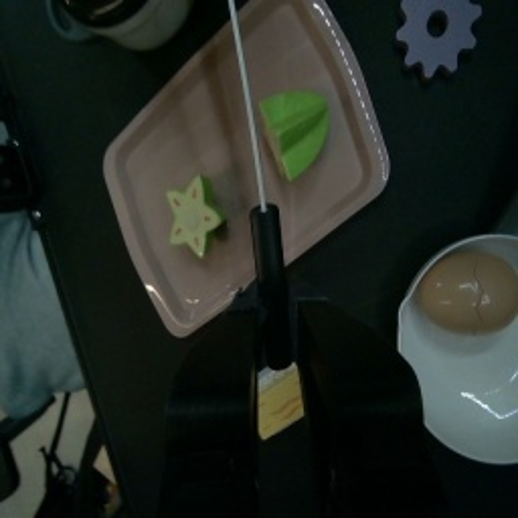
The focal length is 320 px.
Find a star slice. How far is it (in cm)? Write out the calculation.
Position in the image: (195, 215)
Opposite edges: (171, 229), (217, 209)
Size in the image = sqrt((217 - 171)^2 + (229 - 209)^2) = 50 px
Physical size ≈ 4.0 cm
Distance = focal length * physical size / size in the image = 320 * 4.0 / 50 = 25.6 cm
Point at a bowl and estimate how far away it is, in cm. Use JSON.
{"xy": [486, 385], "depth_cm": 22.7}
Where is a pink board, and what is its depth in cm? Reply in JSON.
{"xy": [344, 81], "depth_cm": 23.3}
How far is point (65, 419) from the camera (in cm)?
129.1
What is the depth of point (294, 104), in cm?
22.4
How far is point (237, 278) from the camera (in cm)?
26.9
